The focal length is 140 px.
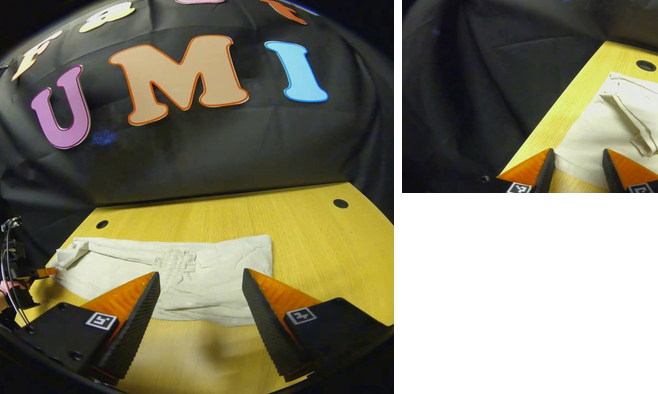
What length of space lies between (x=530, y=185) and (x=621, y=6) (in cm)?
41.7

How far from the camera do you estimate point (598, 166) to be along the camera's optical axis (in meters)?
0.108

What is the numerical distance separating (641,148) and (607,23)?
1.193 ft

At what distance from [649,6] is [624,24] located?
9.9 cm

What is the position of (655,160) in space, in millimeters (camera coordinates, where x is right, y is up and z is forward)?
(118, -78, 80)

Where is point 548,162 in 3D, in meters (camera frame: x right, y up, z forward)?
(0.012, -0.062, 0.102)

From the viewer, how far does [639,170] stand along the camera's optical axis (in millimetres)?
60

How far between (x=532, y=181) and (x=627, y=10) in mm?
413

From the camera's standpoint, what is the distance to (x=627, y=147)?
10.7cm

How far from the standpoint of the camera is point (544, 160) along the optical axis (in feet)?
0.336

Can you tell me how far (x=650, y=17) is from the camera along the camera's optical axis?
180 millimetres

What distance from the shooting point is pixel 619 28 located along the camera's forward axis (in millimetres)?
271

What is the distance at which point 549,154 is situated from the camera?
0.113m

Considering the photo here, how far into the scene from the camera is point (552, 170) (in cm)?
11.4

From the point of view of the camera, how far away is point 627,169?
66 mm

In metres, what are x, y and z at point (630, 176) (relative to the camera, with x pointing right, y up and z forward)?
(0.058, -0.062, 0.057)
